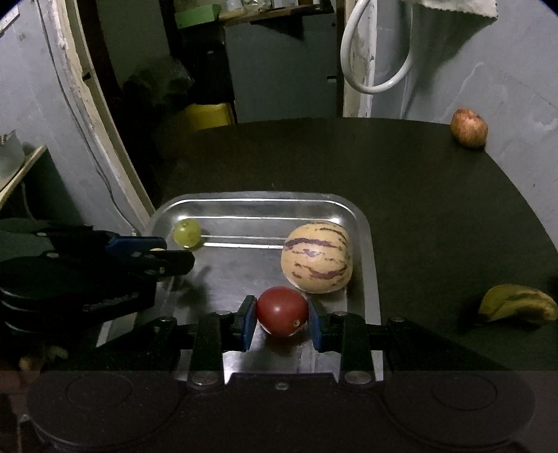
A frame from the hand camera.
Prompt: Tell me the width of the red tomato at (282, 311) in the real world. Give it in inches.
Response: 1.1 in

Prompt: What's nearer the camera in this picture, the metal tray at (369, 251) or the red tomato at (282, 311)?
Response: The red tomato

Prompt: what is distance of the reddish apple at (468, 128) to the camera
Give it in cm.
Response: 29.0 cm

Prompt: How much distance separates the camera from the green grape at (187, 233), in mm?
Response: 216 mm

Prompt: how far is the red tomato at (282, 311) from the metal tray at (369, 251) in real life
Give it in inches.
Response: 4.0 in

